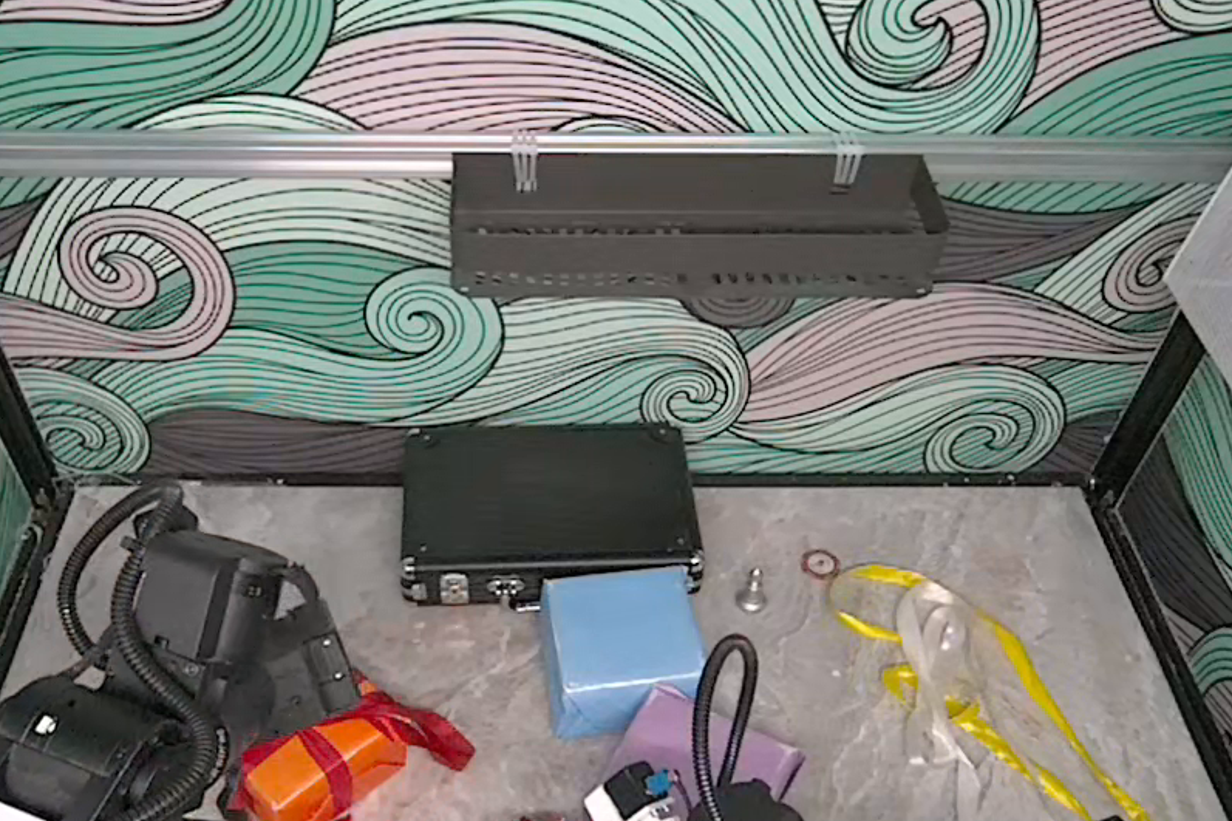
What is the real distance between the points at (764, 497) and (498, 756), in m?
0.434
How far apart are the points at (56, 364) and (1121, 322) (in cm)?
108.8
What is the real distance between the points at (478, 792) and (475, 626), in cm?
18.9
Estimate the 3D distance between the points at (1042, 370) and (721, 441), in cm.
34.0
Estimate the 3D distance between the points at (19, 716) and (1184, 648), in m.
1.117
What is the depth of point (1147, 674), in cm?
108.0
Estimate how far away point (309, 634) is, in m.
0.671
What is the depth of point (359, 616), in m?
1.121
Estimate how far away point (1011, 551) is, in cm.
118.3
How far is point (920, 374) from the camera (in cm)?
118.3
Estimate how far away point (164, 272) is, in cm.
108.7
